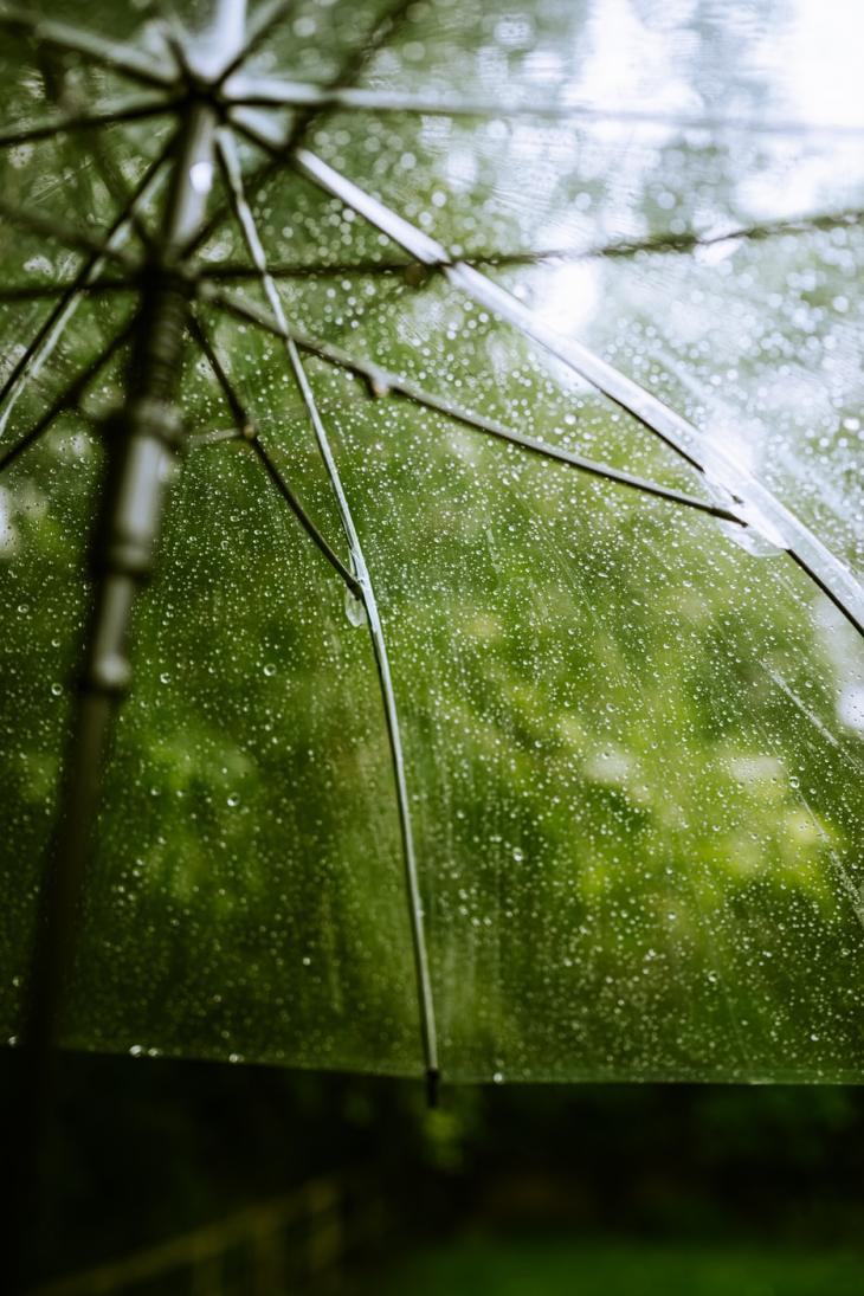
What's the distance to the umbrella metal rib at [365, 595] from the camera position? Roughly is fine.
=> 59 cm
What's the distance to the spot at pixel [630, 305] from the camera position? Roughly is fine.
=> 54 cm
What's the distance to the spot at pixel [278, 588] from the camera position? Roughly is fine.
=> 60 cm
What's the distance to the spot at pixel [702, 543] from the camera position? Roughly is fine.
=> 58 cm
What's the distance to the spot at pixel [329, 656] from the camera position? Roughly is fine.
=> 59 cm
